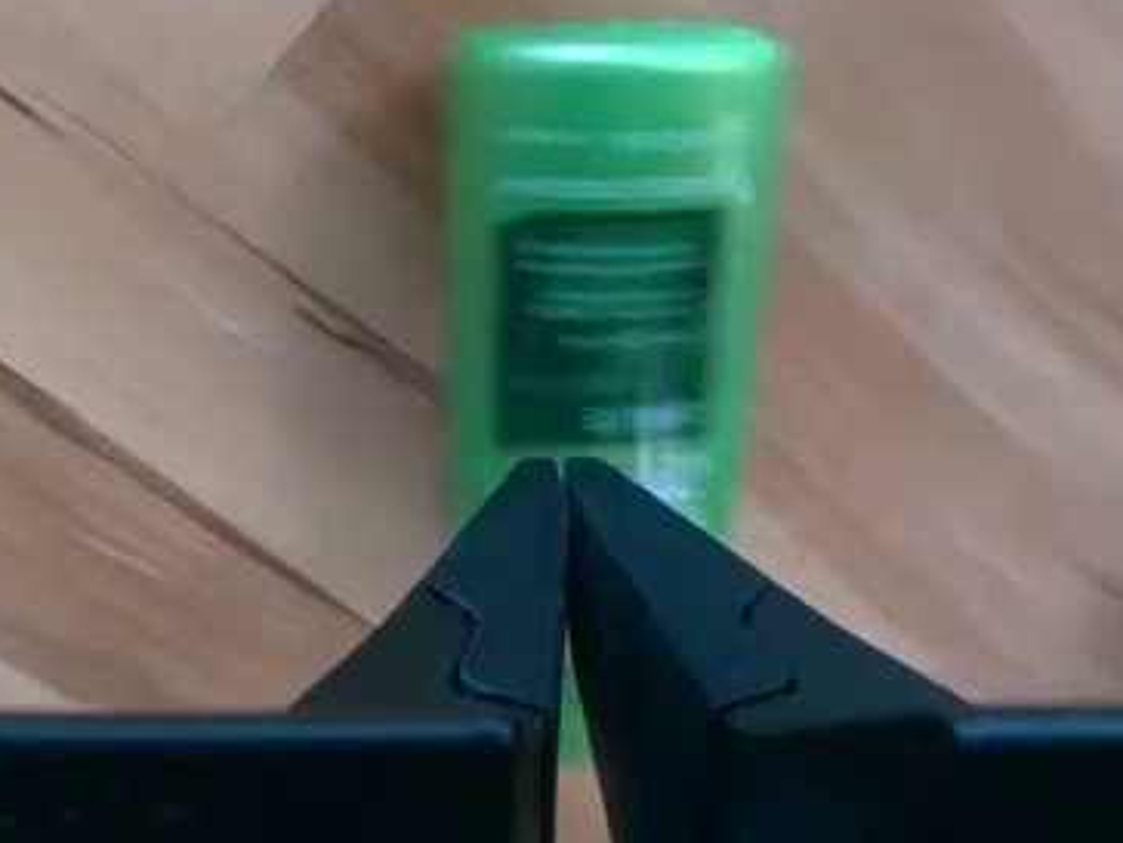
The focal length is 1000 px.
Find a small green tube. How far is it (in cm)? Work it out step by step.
Position in the image: (615, 264)
Endpoints: (449, 259), (760, 284)
Size in pixels = √((760 − 449)² + (284 − 259)²) = 312 px
True size ≈ 3.9 cm
Distance from the camera = focal length × true size / size in pixels = 1000 × 3.9 / 312 = 12.5 cm
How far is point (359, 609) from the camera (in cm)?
15.7
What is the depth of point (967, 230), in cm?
13.8
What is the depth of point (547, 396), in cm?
12.3
